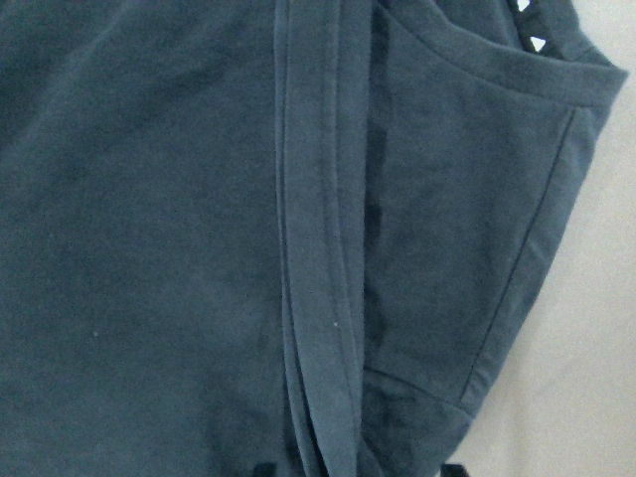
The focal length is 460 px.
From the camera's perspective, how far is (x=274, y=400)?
17.5cm

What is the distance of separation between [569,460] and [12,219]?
0.790ft

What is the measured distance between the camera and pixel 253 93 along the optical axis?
187 millimetres

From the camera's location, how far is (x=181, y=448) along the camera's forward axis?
173 millimetres

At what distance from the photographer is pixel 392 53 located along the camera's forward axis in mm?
188

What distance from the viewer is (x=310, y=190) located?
0.586 ft

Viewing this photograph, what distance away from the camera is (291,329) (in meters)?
0.18

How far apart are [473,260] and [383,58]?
0.09 metres

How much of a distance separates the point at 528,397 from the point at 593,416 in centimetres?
2.8

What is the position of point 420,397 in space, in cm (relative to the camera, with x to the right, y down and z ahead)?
(3.9, 6.1, 17.7)

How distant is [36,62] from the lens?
18.7 cm

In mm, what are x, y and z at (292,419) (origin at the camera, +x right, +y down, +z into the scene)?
(-10, 69, 174)

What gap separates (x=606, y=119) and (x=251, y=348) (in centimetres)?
16.7

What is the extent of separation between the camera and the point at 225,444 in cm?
17.5

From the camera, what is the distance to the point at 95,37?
18.6 centimetres

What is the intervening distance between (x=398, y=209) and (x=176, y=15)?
11.9 cm

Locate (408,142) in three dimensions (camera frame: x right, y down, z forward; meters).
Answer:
(0.036, -0.038, 0.184)

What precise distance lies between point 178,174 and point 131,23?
0.207 ft
